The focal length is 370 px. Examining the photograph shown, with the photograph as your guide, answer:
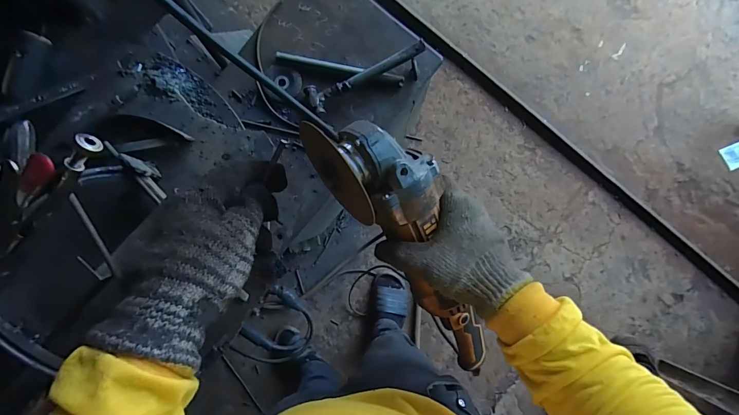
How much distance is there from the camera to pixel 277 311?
117.3cm

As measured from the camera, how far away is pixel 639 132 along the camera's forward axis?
120.3 cm

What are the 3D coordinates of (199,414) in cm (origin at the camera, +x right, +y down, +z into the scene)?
(-52.4, 63.6, 114.1)

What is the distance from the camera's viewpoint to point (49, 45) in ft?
1.372

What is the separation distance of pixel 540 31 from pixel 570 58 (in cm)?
13.3

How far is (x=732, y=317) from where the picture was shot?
1.126 meters

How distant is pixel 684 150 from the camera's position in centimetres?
120.1

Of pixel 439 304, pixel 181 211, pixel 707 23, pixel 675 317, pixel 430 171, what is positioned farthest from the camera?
pixel 707 23

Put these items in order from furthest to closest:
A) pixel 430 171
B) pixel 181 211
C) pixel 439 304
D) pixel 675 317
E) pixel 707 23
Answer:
pixel 707 23 > pixel 675 317 > pixel 439 304 > pixel 430 171 > pixel 181 211

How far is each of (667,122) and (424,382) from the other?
128.3cm

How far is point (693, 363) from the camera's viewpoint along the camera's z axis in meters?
1.143

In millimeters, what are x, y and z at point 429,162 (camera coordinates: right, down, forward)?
(53, -40, 330)

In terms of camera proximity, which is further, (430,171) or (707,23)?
(707,23)

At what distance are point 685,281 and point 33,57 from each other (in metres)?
1.595

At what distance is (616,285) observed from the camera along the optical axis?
1168 millimetres

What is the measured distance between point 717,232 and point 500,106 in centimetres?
78.9

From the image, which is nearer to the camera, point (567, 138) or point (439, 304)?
point (439, 304)

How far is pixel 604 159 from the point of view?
118.5 cm

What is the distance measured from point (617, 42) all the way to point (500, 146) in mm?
546

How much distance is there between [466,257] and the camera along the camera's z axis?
331 mm

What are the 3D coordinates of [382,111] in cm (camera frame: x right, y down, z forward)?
(2.5, -18.4, 70.9)

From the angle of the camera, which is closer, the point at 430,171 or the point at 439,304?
the point at 430,171

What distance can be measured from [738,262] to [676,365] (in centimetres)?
39.2
